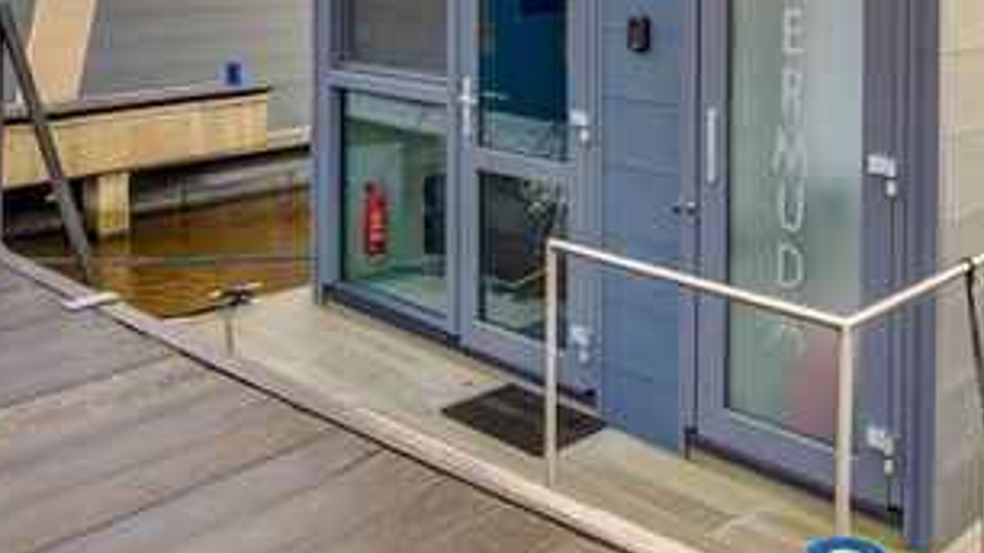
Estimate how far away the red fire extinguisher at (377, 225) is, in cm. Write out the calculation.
Edges: (377, 183), (374, 258)
True size ≈ 34.3 cm
Size in the image = √((377 - 374)² + (258 - 183)²) = 75 px
Focal length ≈ 1390 px
Depth = focal length · true size / size in the image = 1390 · 34.3 / 75 = 635.7 cm
